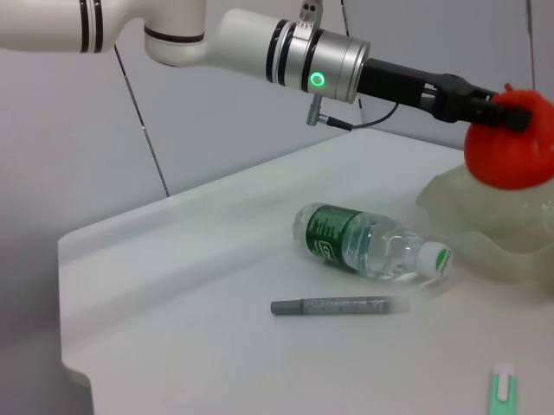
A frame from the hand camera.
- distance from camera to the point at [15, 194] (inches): 32.9
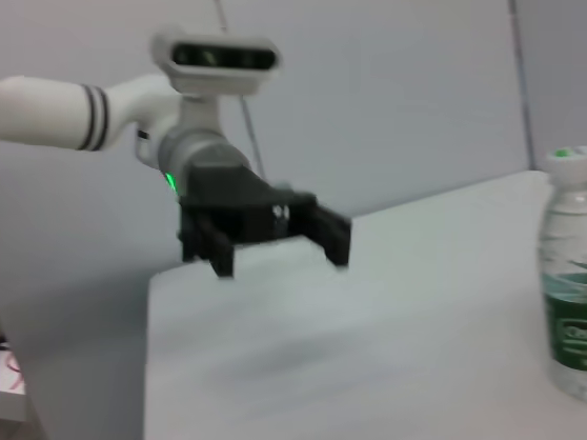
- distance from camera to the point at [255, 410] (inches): 21.2
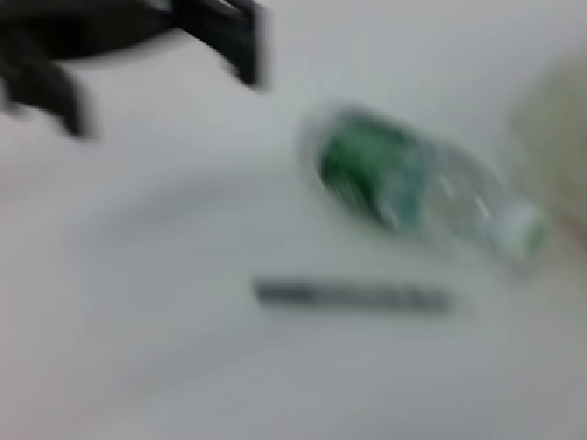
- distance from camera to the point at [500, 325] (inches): 17.8
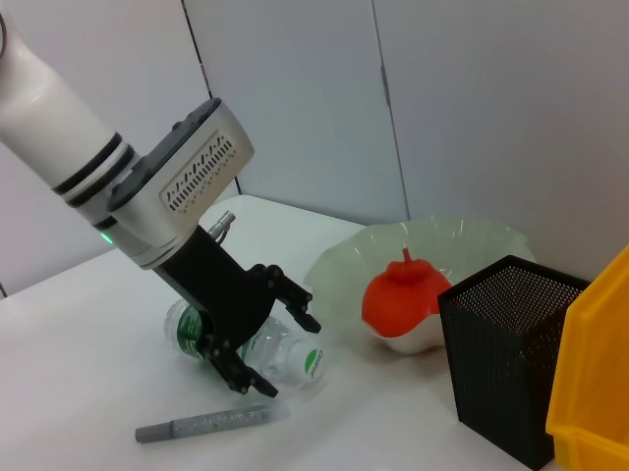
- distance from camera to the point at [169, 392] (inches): 22.1
